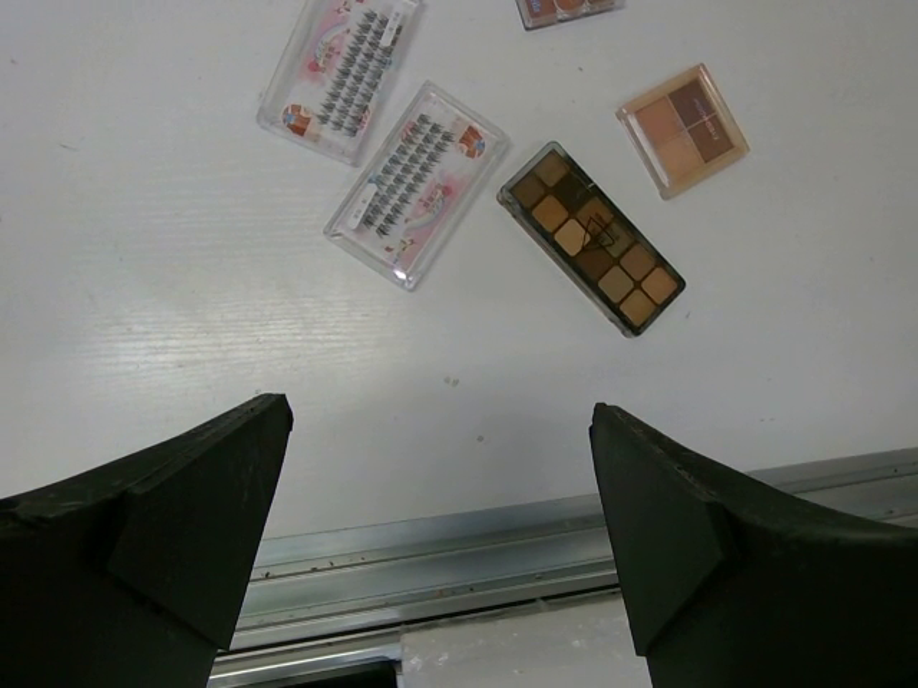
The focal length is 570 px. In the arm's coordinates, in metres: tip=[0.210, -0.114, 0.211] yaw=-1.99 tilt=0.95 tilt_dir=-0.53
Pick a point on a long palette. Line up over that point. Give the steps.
Long palette: at (591, 238)
Spot straight below the gripper: (401, 395)
Offset right in the image ≈ 0.121 m
Offset up in the image ≈ 0.101 m
Image right, in the arm's axes = (cos(yaw), sin(yaw)) = (cos(-1.99), sin(-1.99)) = (-0.407, -0.913)
Image up, in the arm's axes = (-sin(yaw), cos(yaw)) = (0.913, -0.407)
Move = offset right × image right + offset up × image up = 0.121 × (-0.407, -0.913) + 0.101 × (0.913, -0.407) = (0.043, -0.152) m
New position = tip + move = (0.210, -0.114) + (0.043, -0.152) = (0.253, -0.266) m
Distance to move = √(0.043² + (-0.152)²) = 0.158 m
Lined up before the move (within 0.02 m)? 0.158 ≥ 0.02, so no
